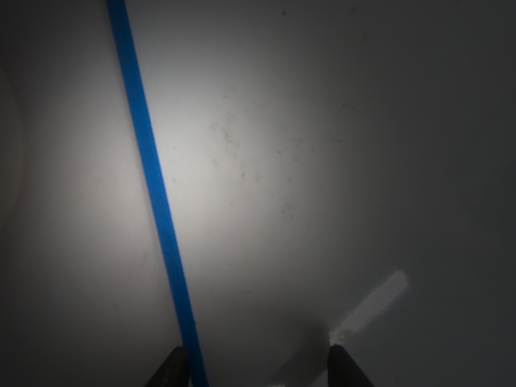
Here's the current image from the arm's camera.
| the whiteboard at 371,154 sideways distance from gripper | 40 millimetres to the right |
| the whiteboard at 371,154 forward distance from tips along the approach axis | 29 millimetres |
